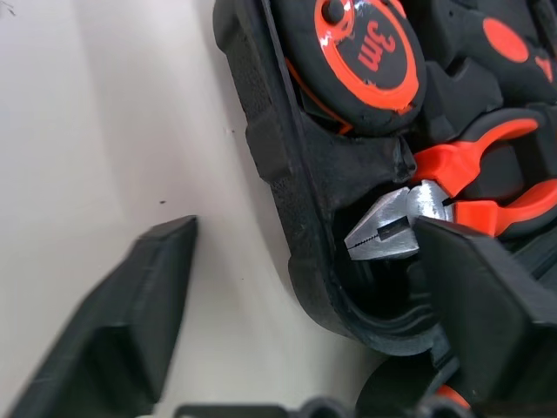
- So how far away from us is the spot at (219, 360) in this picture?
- Roughly 9.9 centimeters.
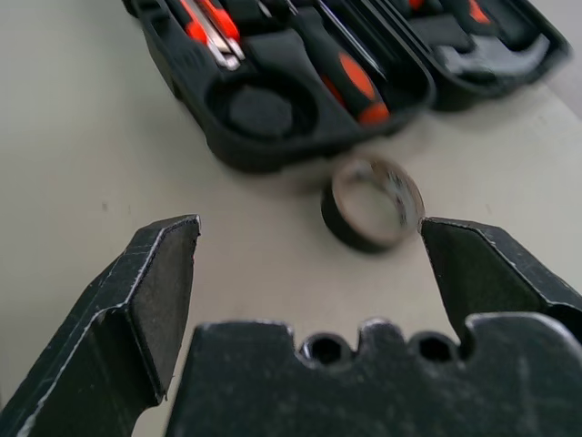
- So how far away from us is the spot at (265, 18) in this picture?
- Roughly 23.5 centimeters.
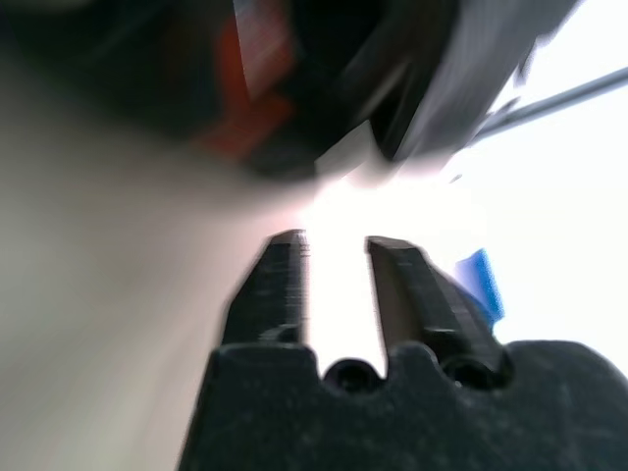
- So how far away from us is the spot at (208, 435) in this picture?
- Roughly 5.1 centimeters.
